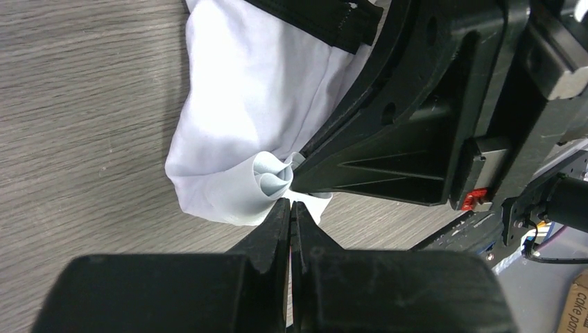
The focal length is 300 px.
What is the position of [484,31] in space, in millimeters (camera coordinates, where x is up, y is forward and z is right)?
(34, 74, 47)

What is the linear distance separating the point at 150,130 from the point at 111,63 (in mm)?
34

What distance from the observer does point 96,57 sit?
0.131 metres

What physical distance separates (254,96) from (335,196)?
103 mm

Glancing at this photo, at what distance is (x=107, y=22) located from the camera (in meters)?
0.130

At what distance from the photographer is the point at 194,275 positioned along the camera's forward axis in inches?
1.29

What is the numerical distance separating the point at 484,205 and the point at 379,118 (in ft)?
0.216

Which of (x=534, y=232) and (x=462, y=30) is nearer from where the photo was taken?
(x=462, y=30)

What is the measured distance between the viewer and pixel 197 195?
15.1cm

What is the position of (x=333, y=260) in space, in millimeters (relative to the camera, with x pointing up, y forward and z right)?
(-10, 34, 5)

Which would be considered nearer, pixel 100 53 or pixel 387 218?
pixel 100 53

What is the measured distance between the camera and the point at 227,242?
190 millimetres

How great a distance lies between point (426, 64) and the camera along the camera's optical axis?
0.292ft

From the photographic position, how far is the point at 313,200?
0.177 m

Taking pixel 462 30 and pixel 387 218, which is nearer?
pixel 462 30

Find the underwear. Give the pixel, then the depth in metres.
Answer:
(249,90), 0.157 metres

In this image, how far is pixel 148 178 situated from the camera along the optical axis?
156mm

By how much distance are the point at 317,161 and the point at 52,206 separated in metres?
0.127
